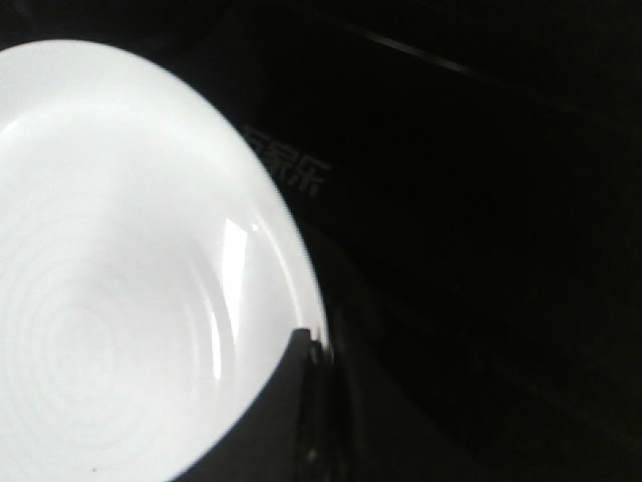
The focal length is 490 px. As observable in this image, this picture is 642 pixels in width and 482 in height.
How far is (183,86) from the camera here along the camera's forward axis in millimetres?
133

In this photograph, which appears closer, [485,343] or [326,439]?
[326,439]

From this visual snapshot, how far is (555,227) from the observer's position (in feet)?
0.593

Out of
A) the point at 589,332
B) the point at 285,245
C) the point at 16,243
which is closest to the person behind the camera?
the point at 285,245

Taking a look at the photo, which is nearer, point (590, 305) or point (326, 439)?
point (326, 439)

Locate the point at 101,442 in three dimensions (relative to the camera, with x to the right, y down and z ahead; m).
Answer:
(-0.059, 0.058, 0.137)

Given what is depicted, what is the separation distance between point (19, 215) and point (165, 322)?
56 millimetres

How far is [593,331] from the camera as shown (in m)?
0.170

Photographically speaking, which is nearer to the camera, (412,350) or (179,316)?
(179,316)

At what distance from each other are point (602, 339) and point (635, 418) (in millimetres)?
26

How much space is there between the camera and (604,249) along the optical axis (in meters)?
0.176

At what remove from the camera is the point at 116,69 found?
0.136 metres

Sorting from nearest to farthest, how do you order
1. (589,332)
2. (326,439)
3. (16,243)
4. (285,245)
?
(326,439)
(285,245)
(16,243)
(589,332)

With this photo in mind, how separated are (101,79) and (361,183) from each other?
10.0 centimetres

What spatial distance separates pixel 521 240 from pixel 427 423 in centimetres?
12.4

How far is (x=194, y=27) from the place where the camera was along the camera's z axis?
23.1 cm

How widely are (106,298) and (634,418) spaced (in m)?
0.169

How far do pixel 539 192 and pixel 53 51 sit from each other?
16.6 cm

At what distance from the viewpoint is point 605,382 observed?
0.165 meters

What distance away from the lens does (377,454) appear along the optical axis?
6.6cm

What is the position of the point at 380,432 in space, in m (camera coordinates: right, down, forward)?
(0.009, 0.029, 0.072)

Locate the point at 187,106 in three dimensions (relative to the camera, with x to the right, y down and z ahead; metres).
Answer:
(-0.036, -0.033, 0.135)

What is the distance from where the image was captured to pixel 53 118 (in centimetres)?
14.5
